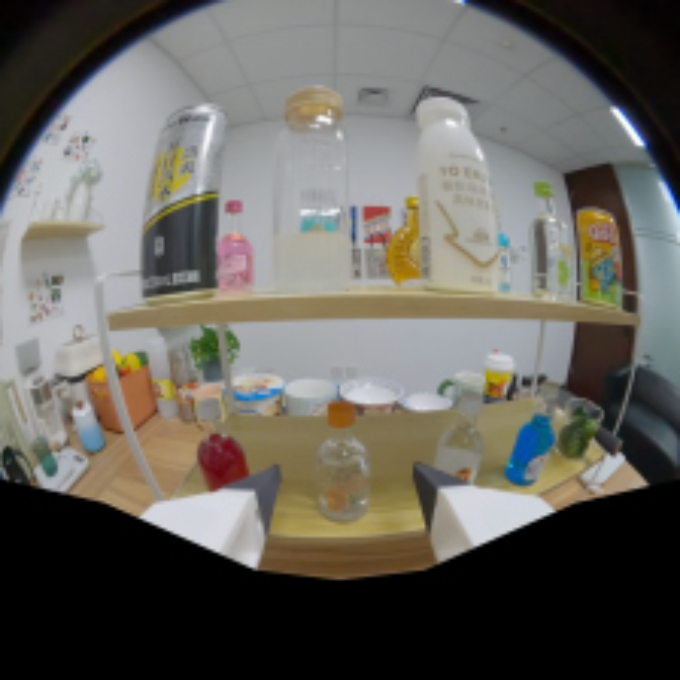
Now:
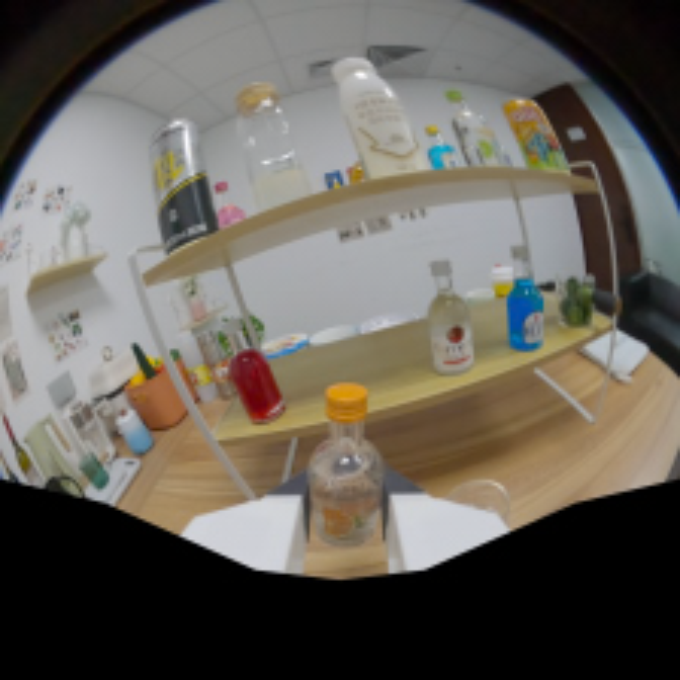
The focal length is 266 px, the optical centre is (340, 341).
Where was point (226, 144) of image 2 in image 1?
[255, 147]
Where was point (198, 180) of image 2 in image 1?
[205, 201]
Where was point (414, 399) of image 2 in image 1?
[400, 530]
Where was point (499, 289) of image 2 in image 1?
[490, 377]
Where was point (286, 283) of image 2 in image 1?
hidden
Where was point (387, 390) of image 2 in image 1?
[371, 509]
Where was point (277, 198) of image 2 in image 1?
[305, 273]
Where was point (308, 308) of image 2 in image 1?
[288, 336]
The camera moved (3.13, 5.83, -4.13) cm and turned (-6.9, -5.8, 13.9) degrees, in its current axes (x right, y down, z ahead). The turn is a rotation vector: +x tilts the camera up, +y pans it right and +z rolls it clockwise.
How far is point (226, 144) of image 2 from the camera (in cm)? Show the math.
Match in image 1: (255, 147)
Lens distortion: too large to triangulate
Depth by eye ≈ 160.9 cm
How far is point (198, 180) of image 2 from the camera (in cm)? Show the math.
Match in image 1: (205, 201)
Lens distortion: too large to triangulate
Depth by eye ≈ 17.0 cm
